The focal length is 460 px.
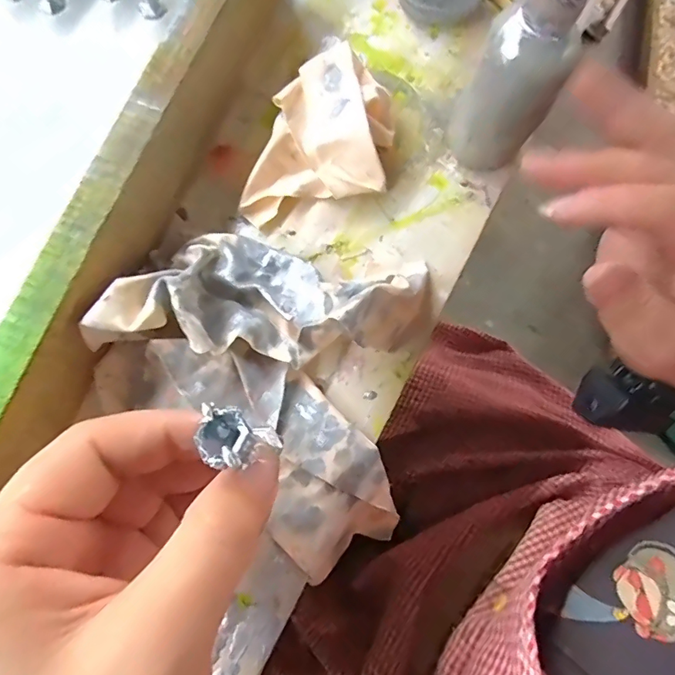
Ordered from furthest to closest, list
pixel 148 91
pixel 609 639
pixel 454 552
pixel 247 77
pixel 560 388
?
1. pixel 560 388
2. pixel 454 552
3. pixel 247 77
4. pixel 148 91
5. pixel 609 639

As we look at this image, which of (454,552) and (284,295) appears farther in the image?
(454,552)

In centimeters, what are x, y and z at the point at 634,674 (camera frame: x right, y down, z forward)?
(10.3, 11.6, 16.0)

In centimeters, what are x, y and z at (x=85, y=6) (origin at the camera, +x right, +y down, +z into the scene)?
(-14.7, -19.3, 26.9)

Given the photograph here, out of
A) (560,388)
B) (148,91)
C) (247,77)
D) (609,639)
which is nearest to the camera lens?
(609,639)

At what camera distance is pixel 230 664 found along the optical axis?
0.186m

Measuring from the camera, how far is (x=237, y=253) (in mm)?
215

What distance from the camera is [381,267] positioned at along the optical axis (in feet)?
0.748

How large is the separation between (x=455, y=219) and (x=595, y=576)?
0.567ft

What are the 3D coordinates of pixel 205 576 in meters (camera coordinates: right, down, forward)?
(-0.031, 0.056, 0.109)

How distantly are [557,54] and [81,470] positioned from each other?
0.704 ft

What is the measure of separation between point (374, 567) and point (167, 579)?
0.891ft

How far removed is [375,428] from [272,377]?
52 mm

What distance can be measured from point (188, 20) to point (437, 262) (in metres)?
0.161

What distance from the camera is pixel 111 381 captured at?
210 mm

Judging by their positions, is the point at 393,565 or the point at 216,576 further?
the point at 393,565

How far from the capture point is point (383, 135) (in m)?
0.238

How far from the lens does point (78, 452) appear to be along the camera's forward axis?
12.0 cm

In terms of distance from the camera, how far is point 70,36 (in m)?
0.271

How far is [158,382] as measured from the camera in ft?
0.681

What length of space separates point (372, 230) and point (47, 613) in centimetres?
19.5

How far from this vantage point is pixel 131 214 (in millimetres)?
203

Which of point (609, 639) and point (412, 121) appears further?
point (412, 121)
